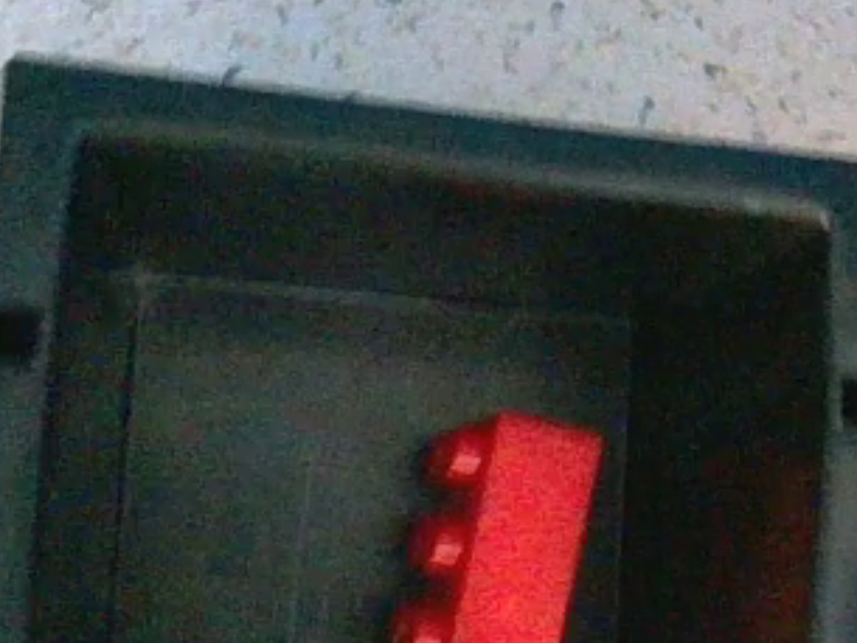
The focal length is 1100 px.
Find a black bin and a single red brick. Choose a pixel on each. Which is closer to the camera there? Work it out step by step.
Black bin: at (4, 459), depth ≈ 12.9 cm
Single red brick: at (493, 605), depth ≈ 18.4 cm
Comparison: 12.9 < 18.4
Closer: black bin
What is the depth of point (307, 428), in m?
0.21
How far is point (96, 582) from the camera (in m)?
0.18
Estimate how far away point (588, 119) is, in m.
0.23
